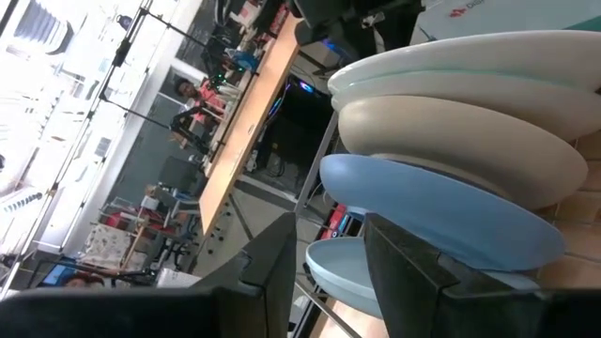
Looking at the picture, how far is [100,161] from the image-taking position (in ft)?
12.40

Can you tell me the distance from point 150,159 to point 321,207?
2724mm

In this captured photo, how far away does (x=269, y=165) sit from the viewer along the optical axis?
92.81 inches

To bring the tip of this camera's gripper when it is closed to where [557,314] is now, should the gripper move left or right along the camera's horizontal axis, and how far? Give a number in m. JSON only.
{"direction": "right", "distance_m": 0.020}

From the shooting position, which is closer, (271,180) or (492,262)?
(492,262)

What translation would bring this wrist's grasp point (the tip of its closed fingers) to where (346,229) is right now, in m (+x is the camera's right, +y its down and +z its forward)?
(0.060, 0.074, 0.382)

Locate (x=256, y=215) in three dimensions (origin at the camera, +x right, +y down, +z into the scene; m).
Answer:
(-0.527, 0.493, 3.453)

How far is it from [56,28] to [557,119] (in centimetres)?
434.1

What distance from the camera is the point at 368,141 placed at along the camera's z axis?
0.25 meters

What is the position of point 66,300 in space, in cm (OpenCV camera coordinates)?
(-2.7, 1.5, 3.5)

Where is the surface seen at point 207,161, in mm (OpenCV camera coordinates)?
(-825, -94, 2606)

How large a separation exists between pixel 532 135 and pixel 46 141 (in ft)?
15.27

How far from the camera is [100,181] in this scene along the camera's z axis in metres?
3.82

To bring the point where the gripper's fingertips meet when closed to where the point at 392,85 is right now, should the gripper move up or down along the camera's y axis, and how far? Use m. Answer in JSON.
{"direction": "up", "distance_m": 0.080}

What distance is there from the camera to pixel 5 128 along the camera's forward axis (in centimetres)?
330.7

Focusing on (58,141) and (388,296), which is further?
(58,141)

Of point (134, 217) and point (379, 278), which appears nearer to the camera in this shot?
point (379, 278)

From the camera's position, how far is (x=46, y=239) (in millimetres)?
3768

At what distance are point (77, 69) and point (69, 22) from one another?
51.3 cm

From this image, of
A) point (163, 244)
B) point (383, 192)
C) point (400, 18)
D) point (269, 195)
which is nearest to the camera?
point (383, 192)

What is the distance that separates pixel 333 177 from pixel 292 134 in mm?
2214

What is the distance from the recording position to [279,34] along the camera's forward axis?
241.9 cm

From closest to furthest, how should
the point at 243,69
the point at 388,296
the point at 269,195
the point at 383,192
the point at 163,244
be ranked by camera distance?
the point at 388,296 → the point at 383,192 → the point at 269,195 → the point at 243,69 → the point at 163,244

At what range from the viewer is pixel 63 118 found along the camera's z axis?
356.1cm

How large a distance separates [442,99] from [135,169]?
434.0 centimetres

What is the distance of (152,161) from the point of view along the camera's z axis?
12.929 feet

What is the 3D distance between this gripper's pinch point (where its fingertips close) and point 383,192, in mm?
101
